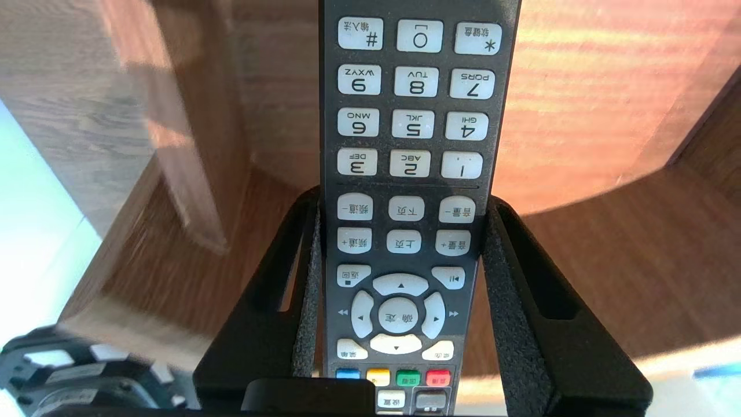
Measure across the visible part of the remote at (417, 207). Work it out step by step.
Real size ≈ 5.1 cm
Edges: (321, 207), (485, 207)
Size in pixels = 485 − 321 = 164 px
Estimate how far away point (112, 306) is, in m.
0.112
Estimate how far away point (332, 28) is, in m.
0.101
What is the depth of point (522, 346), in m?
0.084
